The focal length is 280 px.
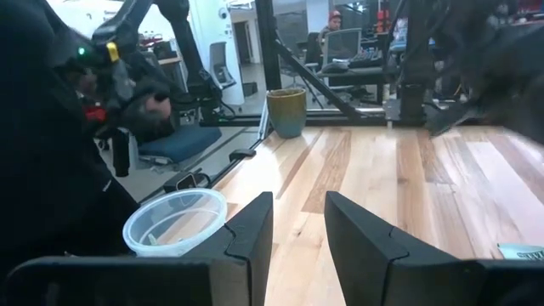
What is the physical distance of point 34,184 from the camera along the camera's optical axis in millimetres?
352

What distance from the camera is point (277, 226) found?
389 millimetres

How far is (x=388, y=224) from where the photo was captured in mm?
73

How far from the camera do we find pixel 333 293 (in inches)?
10.97

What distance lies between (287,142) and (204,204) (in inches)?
15.60

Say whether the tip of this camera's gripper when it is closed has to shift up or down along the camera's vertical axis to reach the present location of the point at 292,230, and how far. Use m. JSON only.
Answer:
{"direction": "down", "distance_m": 0.086}

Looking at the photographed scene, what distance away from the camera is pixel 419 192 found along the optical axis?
1.381 ft

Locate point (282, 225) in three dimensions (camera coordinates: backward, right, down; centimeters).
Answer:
(-39.0, 1.4, 10.1)

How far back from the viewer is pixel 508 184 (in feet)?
1.355

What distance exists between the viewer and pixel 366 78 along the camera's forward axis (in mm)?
1200

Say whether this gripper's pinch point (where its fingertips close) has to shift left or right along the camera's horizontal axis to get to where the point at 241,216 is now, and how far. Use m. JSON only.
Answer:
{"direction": "left", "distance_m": 0.020}

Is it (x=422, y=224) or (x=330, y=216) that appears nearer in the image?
(x=330, y=216)

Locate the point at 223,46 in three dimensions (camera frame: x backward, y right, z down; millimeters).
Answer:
(-4219, -758, -1653)

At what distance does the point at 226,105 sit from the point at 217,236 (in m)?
0.893

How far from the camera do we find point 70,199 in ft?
1.287

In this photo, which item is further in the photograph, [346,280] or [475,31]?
[475,31]

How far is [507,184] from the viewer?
413mm

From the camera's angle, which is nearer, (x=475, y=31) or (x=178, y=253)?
(x=178, y=253)

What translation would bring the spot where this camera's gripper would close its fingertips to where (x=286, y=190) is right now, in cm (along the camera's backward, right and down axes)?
(-36.6, 1.4, 4.4)

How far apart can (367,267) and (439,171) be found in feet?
1.587

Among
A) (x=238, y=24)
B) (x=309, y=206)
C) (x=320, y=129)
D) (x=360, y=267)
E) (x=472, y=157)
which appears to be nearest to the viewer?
(x=360, y=267)

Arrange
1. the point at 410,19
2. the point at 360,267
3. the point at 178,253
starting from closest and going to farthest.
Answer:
the point at 360,267, the point at 178,253, the point at 410,19

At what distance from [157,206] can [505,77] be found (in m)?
0.403

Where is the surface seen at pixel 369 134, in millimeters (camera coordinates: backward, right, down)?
(-670, 235, -47)

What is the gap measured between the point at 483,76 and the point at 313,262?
0.281 meters

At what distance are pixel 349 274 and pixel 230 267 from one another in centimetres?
4.5

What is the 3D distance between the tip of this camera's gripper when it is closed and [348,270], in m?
0.036
